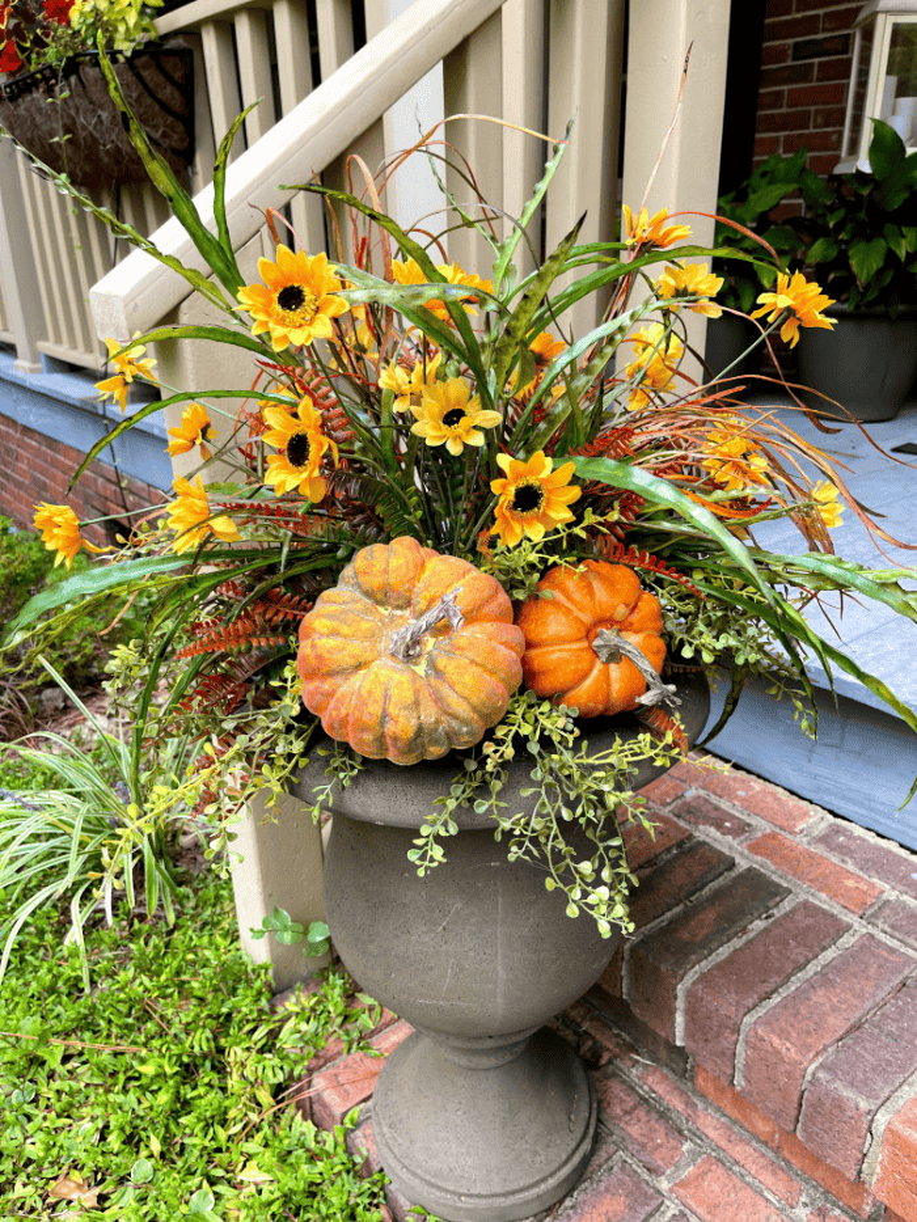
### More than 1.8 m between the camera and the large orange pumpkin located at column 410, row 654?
Nope.

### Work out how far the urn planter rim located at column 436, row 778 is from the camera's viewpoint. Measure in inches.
43.5 in.

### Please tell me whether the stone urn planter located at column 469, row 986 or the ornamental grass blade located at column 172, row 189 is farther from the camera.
The stone urn planter.

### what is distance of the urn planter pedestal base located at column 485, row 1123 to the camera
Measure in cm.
143.4 cm.

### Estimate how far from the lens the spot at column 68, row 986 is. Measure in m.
1.832 m.

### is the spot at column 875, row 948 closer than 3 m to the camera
Yep.

